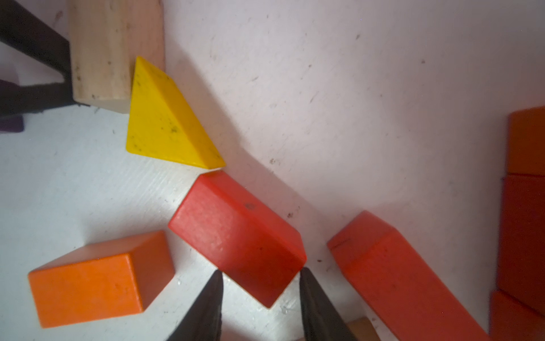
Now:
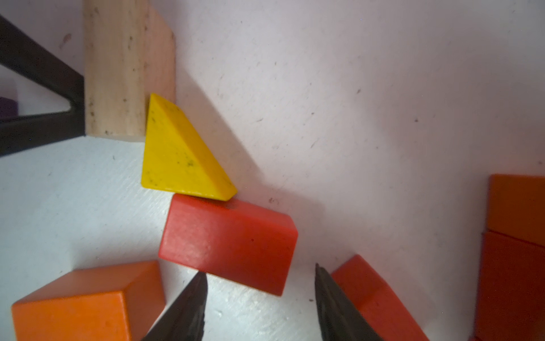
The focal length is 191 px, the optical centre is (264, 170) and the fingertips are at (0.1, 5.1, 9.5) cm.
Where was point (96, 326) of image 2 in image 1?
[107, 289]
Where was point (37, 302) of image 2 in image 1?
[51, 269]
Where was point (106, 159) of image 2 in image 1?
[106, 133]
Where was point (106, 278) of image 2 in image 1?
[115, 246]
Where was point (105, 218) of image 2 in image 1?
[110, 192]
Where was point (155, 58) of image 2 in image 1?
[139, 20]
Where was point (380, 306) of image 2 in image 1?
[389, 252]
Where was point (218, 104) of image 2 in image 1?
[211, 66]
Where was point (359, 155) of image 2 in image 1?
[362, 105]
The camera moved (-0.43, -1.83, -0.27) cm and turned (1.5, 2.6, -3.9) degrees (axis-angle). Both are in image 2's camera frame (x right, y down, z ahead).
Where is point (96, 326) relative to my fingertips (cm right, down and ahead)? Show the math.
In image 1: (107, 289)
Lens distortion: small
With the camera's turn undone = (107, 289) rotated by (-1.5, -2.6, 3.9) degrees = (81, 289)
Parallax in y = 289 − 326 = -37 px
Pixels from centre = 289 − 170 = 119 px
Depth = (focal length × move down − pixels from centre × move ahead) / parallax = (191 × (-1.83) − 119 × (-0.27)) / (-37) = (-349.53 − (-32.13)) / (-37) = -317.4 / (-37) = 8.6 cm
Right of the camera ≈ -7.6 cm
Down from the camera ≈ 6.6 cm
Offset = (right, down, depth) − fingertips = (-7.6, 6.6, 8.6) − (0.1, 5.1, 9.5) = (-7.7, 1.5, -0.9) cm
Would closing now pinch that exact spot? no
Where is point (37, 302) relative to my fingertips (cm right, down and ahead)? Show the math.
In image 1: (51, 269)
Lens distortion: small
With the camera's turn undone = (51, 269) rotated by (-1.5, -2.6, 3.9) degrees = (20, 265)
Parallax in y = 265 − 302 = -37 px
Pixels from centre = 265 − 170 = 95 px
Depth = (focal length × move down − pixels from centre × move ahead) / parallax = (191 × (-1.83) − 95 × (-0.27)) / (-37) = (-349.53 − (-25.65)) / (-37) = -323.88 / (-37) = 8.8 cm
Right of the camera ≈ -10.4 cm
Down from the camera ≈ 5.7 cm
Offset = (right, down, depth) − fingertips = (-10.4, 5.7, 8.8) − (0.1, 5.1, 9.5) = (-10.5, 0.6, -0.7) cm
Would closing now pinch that exact spot? no
